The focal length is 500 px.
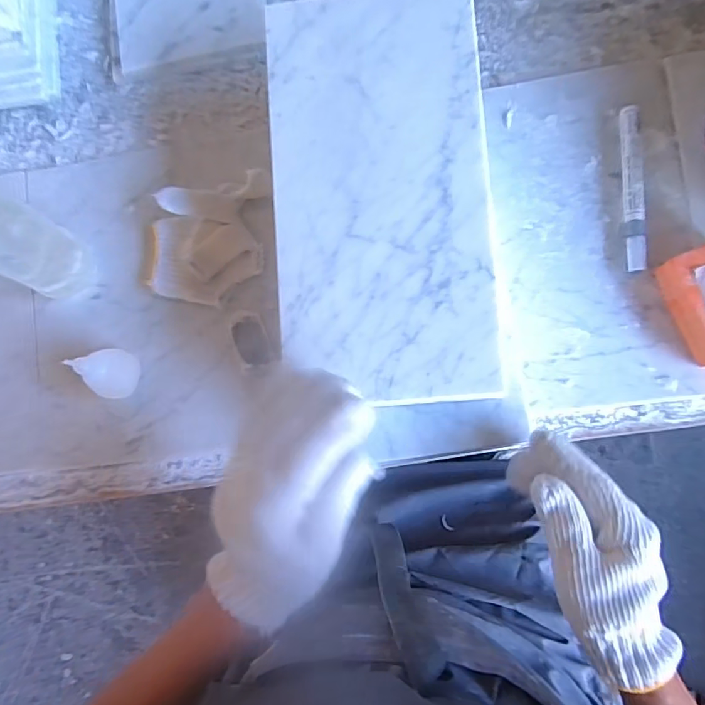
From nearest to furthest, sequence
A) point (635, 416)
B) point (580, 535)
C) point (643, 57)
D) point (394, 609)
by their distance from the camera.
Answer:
1. point (580, 535)
2. point (394, 609)
3. point (635, 416)
4. point (643, 57)

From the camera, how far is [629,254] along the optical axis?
1.463ft

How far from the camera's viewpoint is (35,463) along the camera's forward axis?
466 millimetres

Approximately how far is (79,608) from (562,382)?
134.6cm

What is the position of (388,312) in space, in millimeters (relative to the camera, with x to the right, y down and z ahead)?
(24, -26, 348)

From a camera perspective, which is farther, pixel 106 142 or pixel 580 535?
pixel 106 142

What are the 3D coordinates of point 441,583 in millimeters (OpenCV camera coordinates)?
(88, 232, 476)

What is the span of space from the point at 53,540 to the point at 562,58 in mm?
1463

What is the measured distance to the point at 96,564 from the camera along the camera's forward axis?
1.221 meters

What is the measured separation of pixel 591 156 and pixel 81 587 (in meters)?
1.414

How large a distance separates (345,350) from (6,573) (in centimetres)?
140.5

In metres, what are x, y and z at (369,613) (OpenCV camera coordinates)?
(0.014, 0.221, 0.398)

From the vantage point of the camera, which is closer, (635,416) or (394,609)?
(394,609)

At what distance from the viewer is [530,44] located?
0.511 m

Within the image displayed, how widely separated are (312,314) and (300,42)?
0.675 ft

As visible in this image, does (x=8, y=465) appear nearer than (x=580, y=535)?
No

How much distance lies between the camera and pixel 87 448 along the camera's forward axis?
0.470 meters

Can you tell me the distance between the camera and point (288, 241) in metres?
0.366

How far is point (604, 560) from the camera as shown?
29.9cm

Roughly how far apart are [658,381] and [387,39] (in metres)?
0.346

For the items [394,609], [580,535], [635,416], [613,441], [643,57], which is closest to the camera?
[580,535]

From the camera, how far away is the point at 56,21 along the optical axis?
0.552 meters

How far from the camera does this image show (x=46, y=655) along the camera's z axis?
118.5 cm
